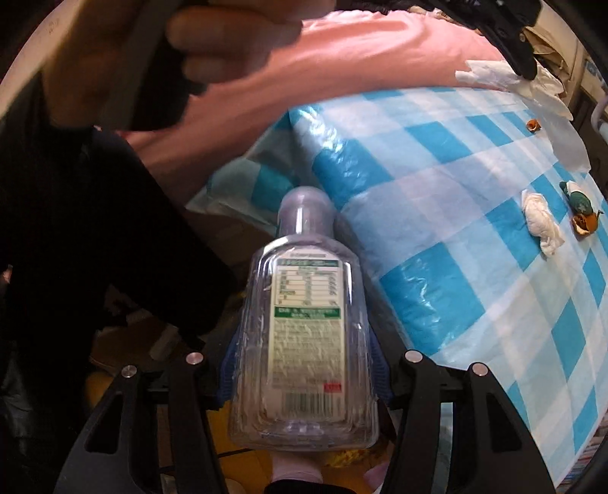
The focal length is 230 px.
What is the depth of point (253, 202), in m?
0.287
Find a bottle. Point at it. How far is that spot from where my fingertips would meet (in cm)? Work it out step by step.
Where the fingertips would meet: at (305, 320), depth ~ 12.9 cm
Bottle: at (303, 376), depth ~ 7.4 cm
Ahead = object depth - fingertip depth = 7.4 - 12.9 = -5.5 cm
Right of the fingertips ~ -0.1 cm
Down from the fingertips ~ 0.6 cm
Distance = sqrt(ahead**2 + right**2 + down**2) = sqrt((-5.5)**2 + (-0.1)**2 + 0.6**2) = 5.5 cm
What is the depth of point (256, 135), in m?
0.238
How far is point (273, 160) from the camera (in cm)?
25.8
